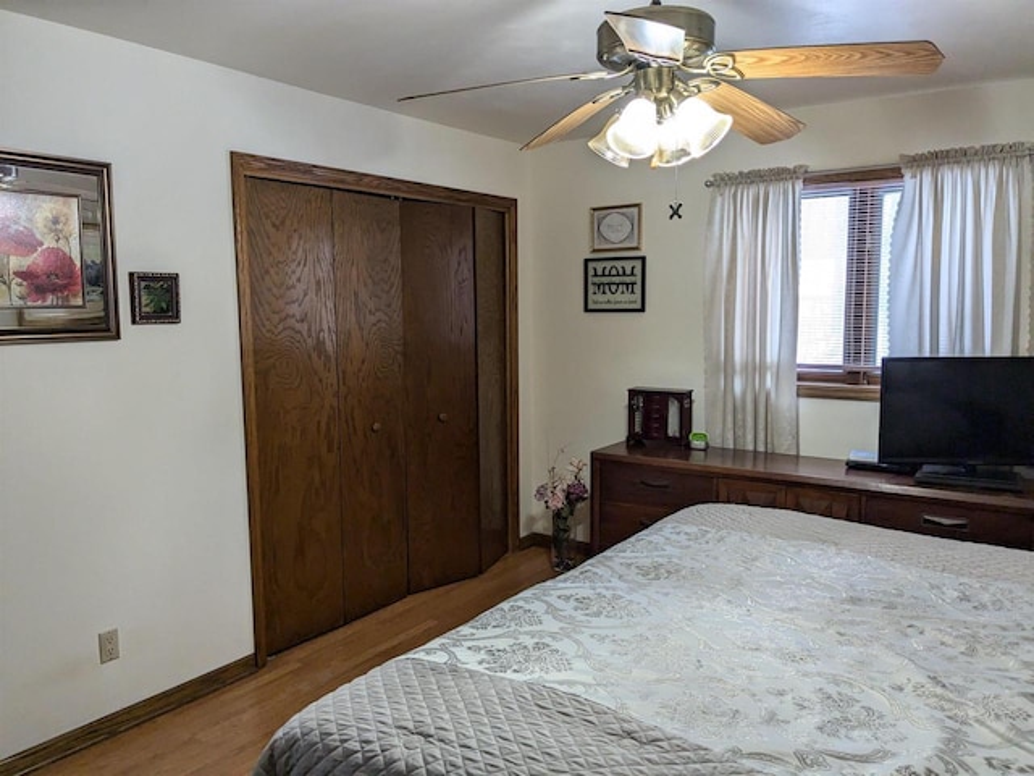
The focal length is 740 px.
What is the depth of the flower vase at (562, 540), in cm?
413.3
